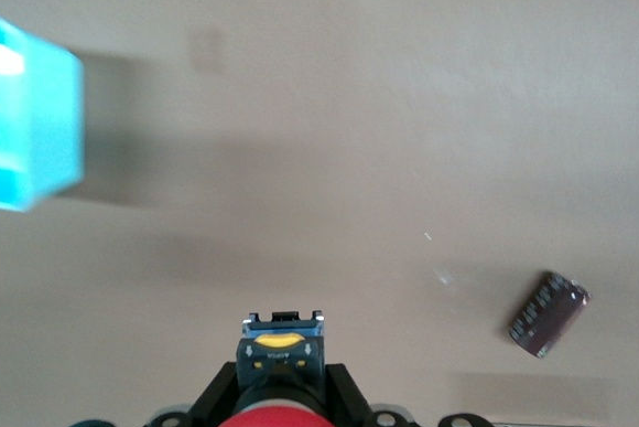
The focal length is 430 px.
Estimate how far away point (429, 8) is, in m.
0.287
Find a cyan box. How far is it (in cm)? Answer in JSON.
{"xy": [7, 113], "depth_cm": 31.6}
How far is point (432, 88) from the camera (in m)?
0.300
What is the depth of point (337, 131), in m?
0.311
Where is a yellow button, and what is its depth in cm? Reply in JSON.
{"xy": [269, 340], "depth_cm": 13.8}
